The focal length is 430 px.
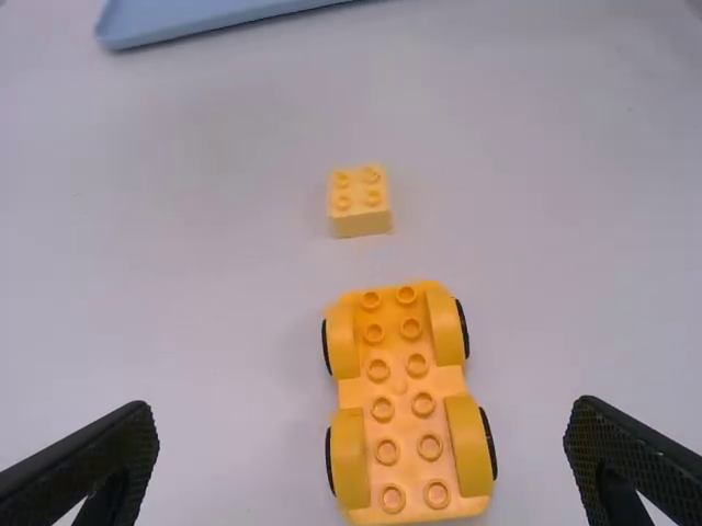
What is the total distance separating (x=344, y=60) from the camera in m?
0.34

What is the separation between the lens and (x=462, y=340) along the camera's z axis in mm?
171

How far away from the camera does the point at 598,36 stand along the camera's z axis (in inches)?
12.10

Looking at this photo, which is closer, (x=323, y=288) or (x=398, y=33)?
(x=323, y=288)

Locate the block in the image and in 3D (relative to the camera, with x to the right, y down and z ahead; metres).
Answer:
(361, 202), at (0.000, -0.035, 0.229)

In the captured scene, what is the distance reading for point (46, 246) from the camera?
0.911 ft

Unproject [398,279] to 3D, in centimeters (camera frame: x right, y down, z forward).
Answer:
(2.0, 0.7, 22.2)

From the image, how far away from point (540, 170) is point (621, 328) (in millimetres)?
102

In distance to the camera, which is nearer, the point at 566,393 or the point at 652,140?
the point at 566,393

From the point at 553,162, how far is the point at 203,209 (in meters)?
0.22

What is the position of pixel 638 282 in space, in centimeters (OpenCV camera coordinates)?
(13.2, 0.7, 20.1)

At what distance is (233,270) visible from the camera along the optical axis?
24.3 cm

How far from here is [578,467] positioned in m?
0.09

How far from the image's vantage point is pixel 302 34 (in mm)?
374

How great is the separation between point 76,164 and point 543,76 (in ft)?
1.14

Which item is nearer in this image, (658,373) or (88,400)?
(658,373)

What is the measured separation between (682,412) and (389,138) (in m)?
0.21

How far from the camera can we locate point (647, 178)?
0.765 ft
